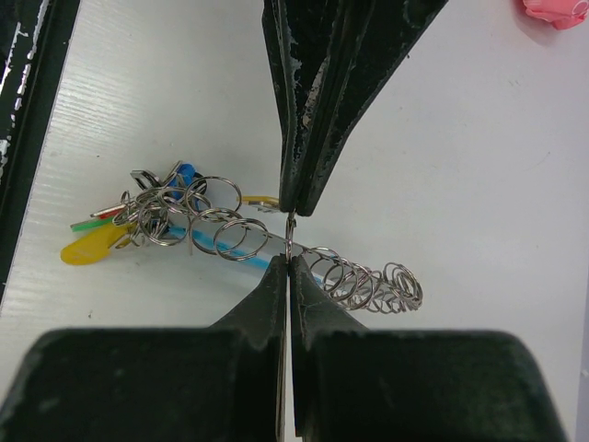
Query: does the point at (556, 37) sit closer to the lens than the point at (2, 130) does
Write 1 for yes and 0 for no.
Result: 0
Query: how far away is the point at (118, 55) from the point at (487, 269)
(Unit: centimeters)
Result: approximately 41.6 cm
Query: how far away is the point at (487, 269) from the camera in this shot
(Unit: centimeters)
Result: approximately 41.4 cm
